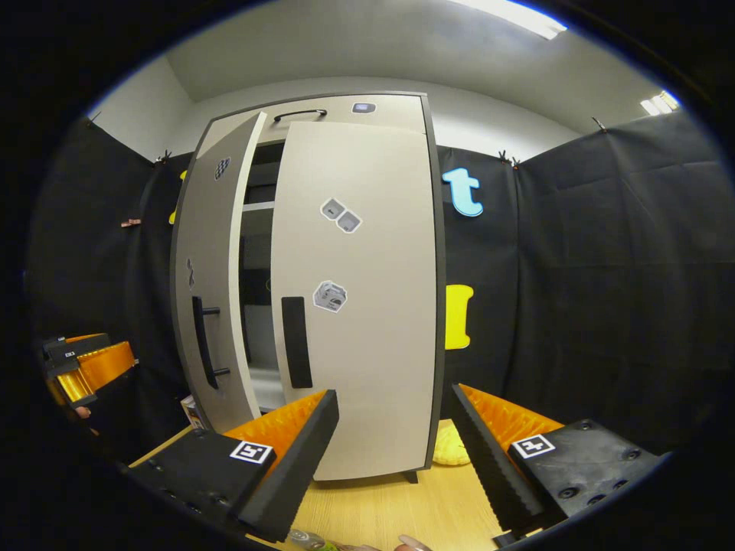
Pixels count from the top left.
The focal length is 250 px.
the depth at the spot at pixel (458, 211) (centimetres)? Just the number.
99.2
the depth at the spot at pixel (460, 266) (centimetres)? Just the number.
97.2
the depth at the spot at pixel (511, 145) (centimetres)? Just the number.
115.0
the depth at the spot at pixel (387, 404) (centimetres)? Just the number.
34.8
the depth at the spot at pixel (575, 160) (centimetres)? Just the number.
66.5
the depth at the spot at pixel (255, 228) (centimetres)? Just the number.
58.3
